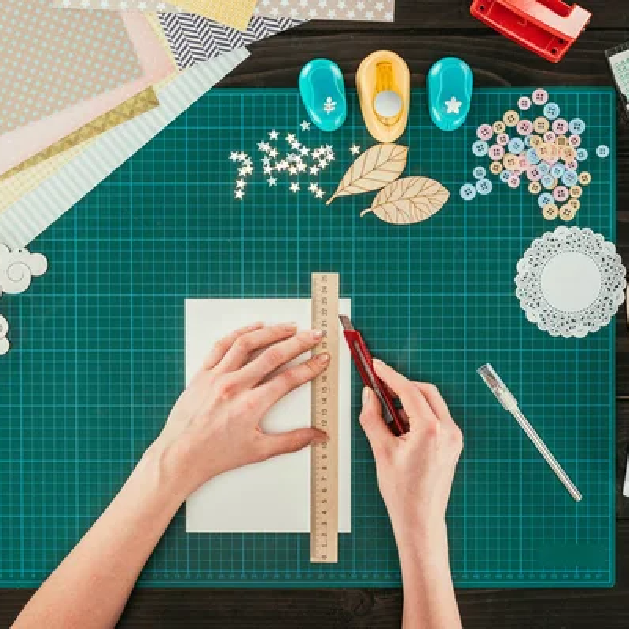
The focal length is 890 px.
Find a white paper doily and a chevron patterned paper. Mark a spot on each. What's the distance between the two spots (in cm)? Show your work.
White paper doily: at (570, 282), depth ~ 80.2 cm
Chevron patterned paper: at (213, 35), depth ~ 78.9 cm
Gap across the image ~ 38.6 cm
Depth gap = 80.2 - 78.9 = 1.3 cm
Distance = sqrt(gap across the image**2 + depth gap**2) = sqrt(38.6**2 + 1.3**2) = 38.6 cm
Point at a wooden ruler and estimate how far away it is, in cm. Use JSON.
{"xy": [326, 422], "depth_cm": 80.4}
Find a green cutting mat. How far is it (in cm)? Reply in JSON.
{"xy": [271, 249], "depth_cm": 80.6}
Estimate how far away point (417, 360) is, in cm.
81.0
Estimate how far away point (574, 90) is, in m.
0.795
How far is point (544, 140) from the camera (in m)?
0.799
